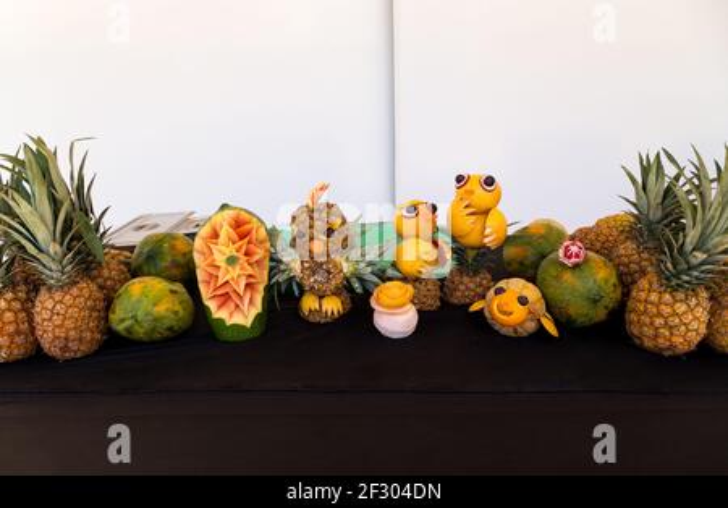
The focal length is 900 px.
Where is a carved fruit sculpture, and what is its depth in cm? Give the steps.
Location: (233, 272)
Edges: (228, 206), (237, 340)
Apparent span = √((237 − 228)² + (340 − 206)²) = 134 px
Actual span ≈ 23.0 cm
Distance from the camera = focal length × actual span / apparent span = 900 × 23.0 / 134 = 154.5 cm
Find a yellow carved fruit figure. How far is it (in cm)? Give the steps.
Location: (515, 308)
Edges: (481, 300), (555, 325)
Apparent span = √((555 − 481)² + (325 − 300)²) = 78 px
Actual span ≈ 13.4 cm
Distance from the camera = focal length × actual span / apparent span = 900 × 13.4 / 78 = 154.6 cm
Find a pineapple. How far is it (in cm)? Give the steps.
Location: (112, 256)
Edges: (71, 143), (115, 295)
Apparent span = √((115 − 71)² + (295 − 143)²) = 158 px
Actual span ≈ 28.1 cm
Distance from the camera = focal length × actual span / apparent span = 900 × 28.1 / 158 = 160.1 cm
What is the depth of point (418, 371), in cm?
143.6
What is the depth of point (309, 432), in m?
1.41
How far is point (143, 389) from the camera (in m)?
1.40
